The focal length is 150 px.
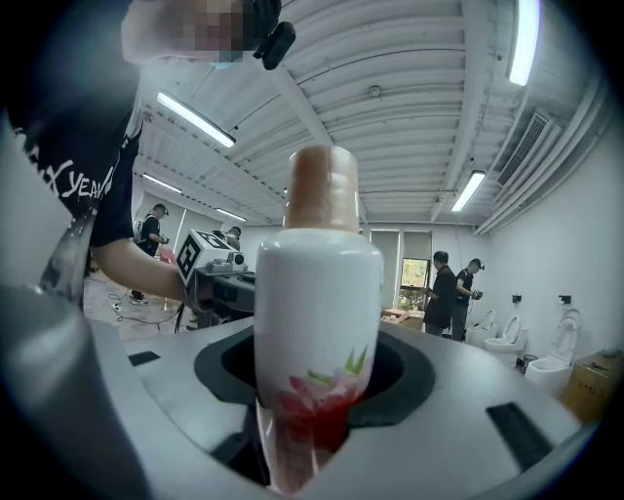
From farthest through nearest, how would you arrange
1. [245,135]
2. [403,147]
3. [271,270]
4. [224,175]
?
[224,175], [245,135], [403,147], [271,270]

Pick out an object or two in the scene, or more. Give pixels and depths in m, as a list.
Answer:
- bottle [318, 313]: 0.055 m

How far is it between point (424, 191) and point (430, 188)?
14.7 centimetres

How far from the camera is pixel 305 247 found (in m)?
0.060

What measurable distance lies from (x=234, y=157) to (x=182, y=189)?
294.4 centimetres

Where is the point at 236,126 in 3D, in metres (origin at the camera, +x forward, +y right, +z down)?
(1.771, -1.134, -1.906)

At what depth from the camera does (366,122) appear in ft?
4.823

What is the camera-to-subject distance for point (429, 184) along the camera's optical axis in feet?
7.229

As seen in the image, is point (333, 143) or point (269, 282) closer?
point (269, 282)

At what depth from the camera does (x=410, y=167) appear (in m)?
1.999

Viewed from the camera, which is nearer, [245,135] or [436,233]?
[245,135]

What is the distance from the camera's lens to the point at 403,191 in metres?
2.715

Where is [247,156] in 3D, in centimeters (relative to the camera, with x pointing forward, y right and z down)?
(251.4, -122.4, -181.7)

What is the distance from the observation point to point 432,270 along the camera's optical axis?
3.190 meters

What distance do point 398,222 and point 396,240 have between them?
20.74 inches

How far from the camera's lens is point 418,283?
132.96 inches

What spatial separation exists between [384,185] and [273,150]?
223.1cm

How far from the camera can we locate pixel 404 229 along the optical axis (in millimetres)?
3764
